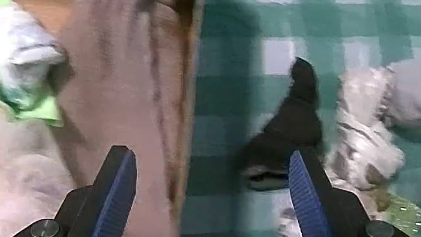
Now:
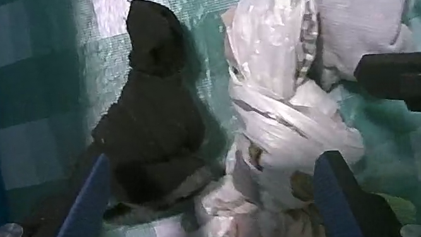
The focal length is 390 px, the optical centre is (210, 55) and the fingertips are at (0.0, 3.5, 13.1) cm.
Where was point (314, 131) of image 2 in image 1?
[382, 145]
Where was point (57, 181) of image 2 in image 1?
[221, 156]
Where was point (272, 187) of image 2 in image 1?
[357, 170]
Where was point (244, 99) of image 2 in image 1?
[347, 122]
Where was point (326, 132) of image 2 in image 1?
[387, 147]
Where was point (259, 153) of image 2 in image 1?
[352, 152]
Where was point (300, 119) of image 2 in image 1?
[376, 137]
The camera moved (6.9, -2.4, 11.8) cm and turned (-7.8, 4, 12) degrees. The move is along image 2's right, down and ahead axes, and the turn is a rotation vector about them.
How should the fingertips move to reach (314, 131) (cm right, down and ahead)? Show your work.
In image 1: (382, 145)
Lens distortion: significant, but it mostly cancels in the depth
With the camera's turn undone = (382, 145) rotated by (7.8, -4, -12) degrees = (357, 56)
Parallax in y = 56 - 131 = -75 px
Pixels from centre = 56 - 55 = 1 px
Depth = (focal length * move down - pixels from centre * move ahead) / parallax = (390 * (-2.4) - 1 * 11.8) / (-75) = (-936 - 11.8) / (-75) = -947.8 / (-75) = 12.6 cm
Right of the camera = (x - centre x) * depth / focal length = (314 - 210) * 12.6 / 390 = 3.4 cm
Down from the camera = (y - centre y) * depth / focal length = (131 - 55) * 12.6 / 390 = 2.5 cm
From the fingertips = (right, down, depth) - fingertips = (3.4, 2.5, 12.6) - (0.0, 3.5, 13.1) = (3.4, -1.0, -0.5) cm
Between the fingers? maybe
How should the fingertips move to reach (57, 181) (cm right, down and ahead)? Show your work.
In image 1: (221, 156)
Lens distortion: too large to triangulate
Depth ≈ 16.1 cm
Right of the camera ≈ -6.9 cm
Down from the camera ≈ 5.7 cm
From the fingertips = (right, down, depth) - fingertips = (-6.9, 5.7, 16.1) - (0.0, 3.5, 13.1) = (-6.9, 2.2, 3.0) cm
Between the fingers? no
